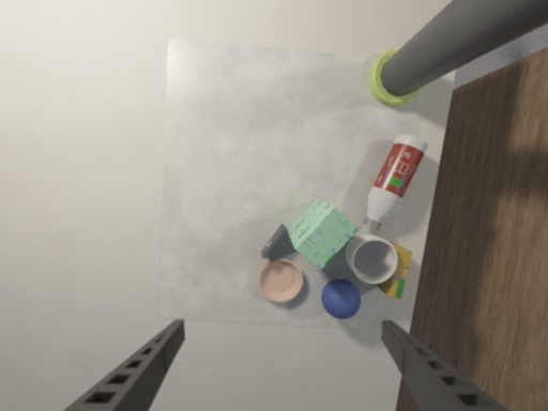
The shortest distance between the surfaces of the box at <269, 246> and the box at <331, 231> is 1.0 cm.
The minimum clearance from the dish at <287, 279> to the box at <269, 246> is 1.4 cm.
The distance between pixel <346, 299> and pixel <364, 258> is 9.0 cm.
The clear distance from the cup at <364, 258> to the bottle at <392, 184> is 1.0 cm.
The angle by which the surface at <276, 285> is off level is 0°.
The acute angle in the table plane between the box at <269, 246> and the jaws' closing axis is 53°.
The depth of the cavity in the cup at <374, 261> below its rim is 6.3 cm.
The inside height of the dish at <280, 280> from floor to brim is 1.2 cm.
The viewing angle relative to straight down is 7°.
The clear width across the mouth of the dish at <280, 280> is 7.3 cm.
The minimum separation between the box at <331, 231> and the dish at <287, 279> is 3.2 cm.
